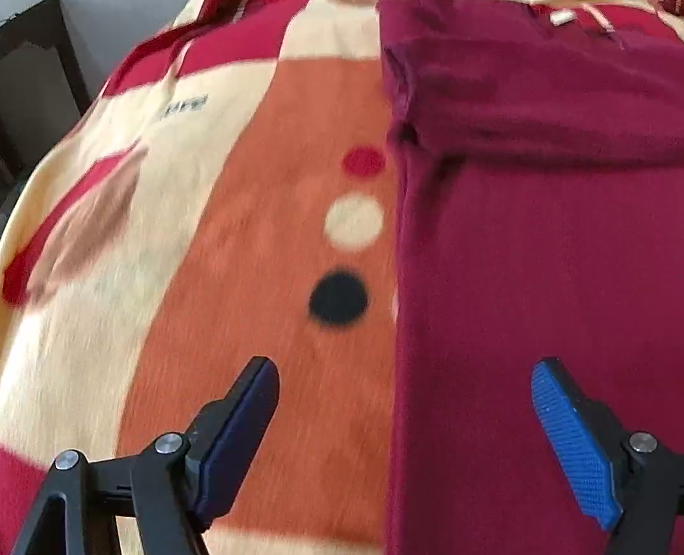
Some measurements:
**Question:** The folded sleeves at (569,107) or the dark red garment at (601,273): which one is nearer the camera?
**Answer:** The dark red garment.

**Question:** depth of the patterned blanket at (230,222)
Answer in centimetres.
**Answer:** 21.4 cm.

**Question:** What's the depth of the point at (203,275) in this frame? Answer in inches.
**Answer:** 7.6 in.

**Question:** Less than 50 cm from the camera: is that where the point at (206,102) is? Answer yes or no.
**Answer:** Yes.

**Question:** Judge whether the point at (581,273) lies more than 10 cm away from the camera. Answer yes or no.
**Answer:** Yes.

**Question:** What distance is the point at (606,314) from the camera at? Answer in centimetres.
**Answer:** 14.6 cm.

